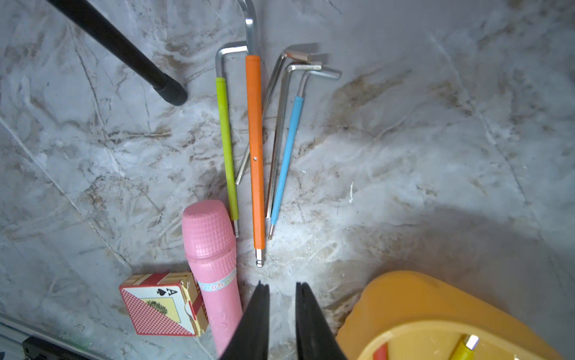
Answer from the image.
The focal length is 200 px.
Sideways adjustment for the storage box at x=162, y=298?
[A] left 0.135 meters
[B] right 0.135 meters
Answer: [A]
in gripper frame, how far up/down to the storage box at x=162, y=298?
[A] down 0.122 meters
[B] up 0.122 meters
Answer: [A]
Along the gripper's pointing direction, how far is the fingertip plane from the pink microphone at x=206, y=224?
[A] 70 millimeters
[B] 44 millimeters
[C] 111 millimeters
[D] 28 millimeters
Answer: [A]
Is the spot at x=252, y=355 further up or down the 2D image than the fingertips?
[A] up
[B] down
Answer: [B]
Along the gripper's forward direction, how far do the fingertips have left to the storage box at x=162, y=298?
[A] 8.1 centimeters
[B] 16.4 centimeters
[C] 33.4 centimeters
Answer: [A]
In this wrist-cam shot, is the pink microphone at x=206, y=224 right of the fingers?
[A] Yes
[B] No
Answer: [B]
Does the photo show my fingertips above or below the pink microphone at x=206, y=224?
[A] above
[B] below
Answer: [B]
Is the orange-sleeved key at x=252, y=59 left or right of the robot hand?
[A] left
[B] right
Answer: [A]
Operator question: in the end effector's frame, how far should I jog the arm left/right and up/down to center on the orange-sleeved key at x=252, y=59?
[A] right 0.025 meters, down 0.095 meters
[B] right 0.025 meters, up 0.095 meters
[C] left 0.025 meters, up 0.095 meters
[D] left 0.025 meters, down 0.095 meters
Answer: [C]
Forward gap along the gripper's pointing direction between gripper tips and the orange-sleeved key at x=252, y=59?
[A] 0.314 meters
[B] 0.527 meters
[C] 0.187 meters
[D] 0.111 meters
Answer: [D]
